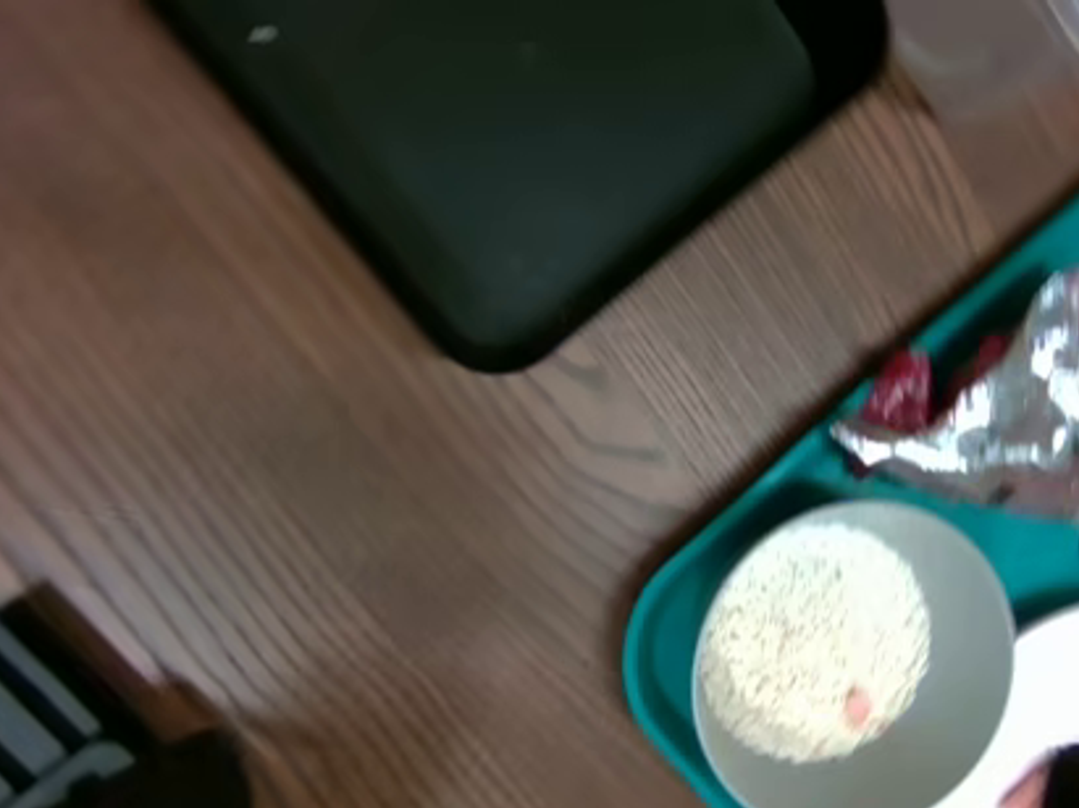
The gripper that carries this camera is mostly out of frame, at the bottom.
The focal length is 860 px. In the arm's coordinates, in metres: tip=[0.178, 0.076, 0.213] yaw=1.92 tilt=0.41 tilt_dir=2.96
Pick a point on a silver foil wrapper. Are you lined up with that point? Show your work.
Silver foil wrapper: pixel (1014, 449)
Spot straight below the gripper: (511, 503)
Error right in the picture ≈ 0.183 m
Error up in the picture ≈ 0.022 m
Picture right, in the arm's axes = (cos(yaw), sin(yaw)) = (cos(1.92), sin(1.92)) = (-0.342, 0.940)
Picture up, in the arm's axes = (-sin(yaw), cos(yaw)) = (-0.940, -0.342)
Move = error right · picture right + error up · picture up = 0.183 · (-0.342, 0.940) + 0.022 · (-0.940, -0.342) = (-0.083, 0.164) m
New position = tip + move = (0.178, 0.076) + (-0.083, 0.164) = (0.095, 0.240) m
Length of the move = √((-0.083)² + 0.164²) = 0.184 m
Lined up (within 0.02 m)? 0.184 ≥ 0.02, so no
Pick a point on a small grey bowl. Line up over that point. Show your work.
Small grey bowl: pixel (849, 798)
Spot straight below the gripper: (511, 503)
Error right in the picture ≈ 0.121 m
Error up in the picture ≈ -0.109 m
Picture right, in the arm's axes = (cos(yaw), sin(yaw)) = (cos(1.92), sin(1.92)) = (-0.342, 0.940)
Picture up, in the arm's axes = (-sin(yaw), cos(yaw)) = (-0.940, -0.342)
Move = error right · picture right + error up · picture up = 0.121 · (-0.342, 0.940) + (-0.109) · (-0.940, -0.342) = (0.061, 0.151) m
New position = tip + move = (0.178, 0.076) + (0.061, 0.151) = (0.239, 0.227) m
Length of the move = √(0.061² + 0.151²) = 0.163 m
Lined up to begin with (within 0.02 m)? 0.163 ≥ 0.02, so no
